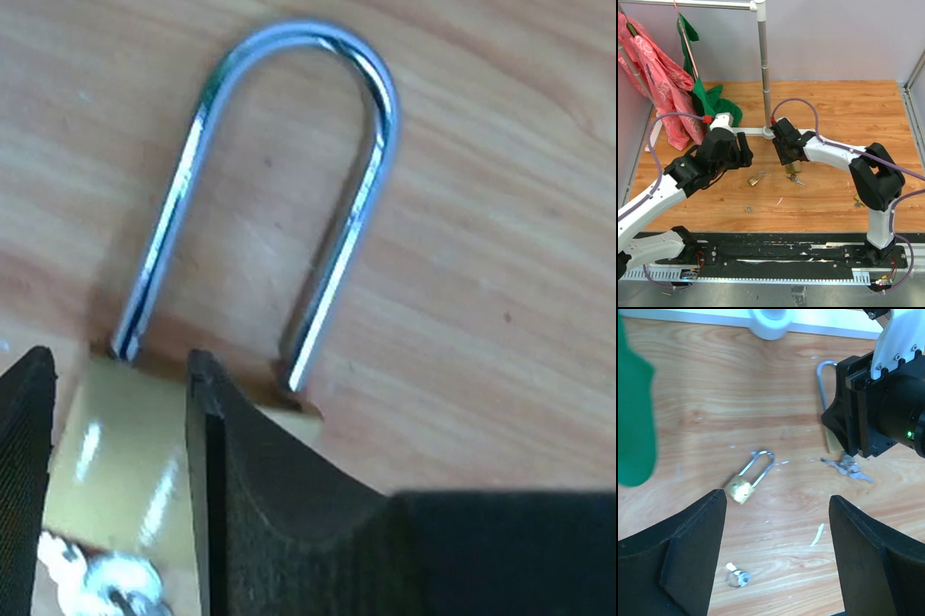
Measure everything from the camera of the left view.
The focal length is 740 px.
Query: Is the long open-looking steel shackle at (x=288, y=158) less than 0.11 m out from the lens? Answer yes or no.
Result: No.
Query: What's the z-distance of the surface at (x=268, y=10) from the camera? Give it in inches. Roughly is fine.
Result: The surface at (x=268, y=10) sits about 6 in away.
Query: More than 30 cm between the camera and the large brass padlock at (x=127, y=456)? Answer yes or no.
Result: No.
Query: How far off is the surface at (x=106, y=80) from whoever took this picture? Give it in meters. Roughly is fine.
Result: Depth: 0.15 m.
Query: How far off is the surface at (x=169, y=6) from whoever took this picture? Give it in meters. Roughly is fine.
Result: It's about 0.15 m away.
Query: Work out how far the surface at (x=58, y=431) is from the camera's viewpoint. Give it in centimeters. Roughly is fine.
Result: I'd say 17 cm.
